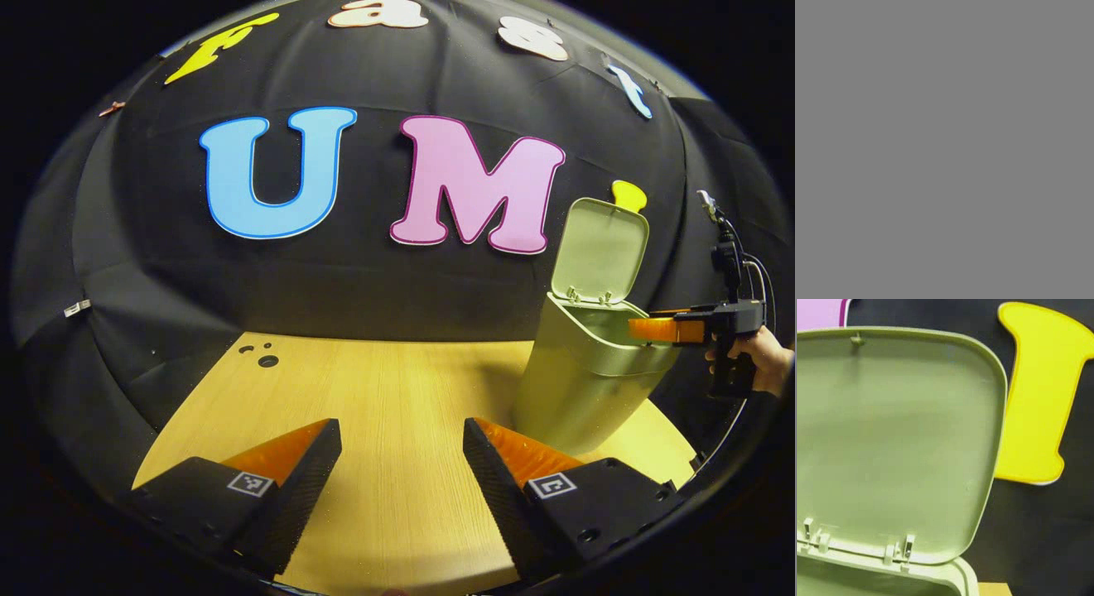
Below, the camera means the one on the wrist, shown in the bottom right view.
Depth estimate for pixel <902, 566>, please.
0.218 m
Ranking pixel <909, 447> and pixel <858, 314> by distance from the camera, which comes out farther?
Pixel <858, 314>
Identify the one closer to the camera: pixel <806, 323> or pixel <886, 560>.
Pixel <886, 560>
Find out if pixel <840, 393> is farther than 0.3 m from the camera
True or false?
False
How far does pixel <946, 586> lie from the point of view of this shot?
0.216 m
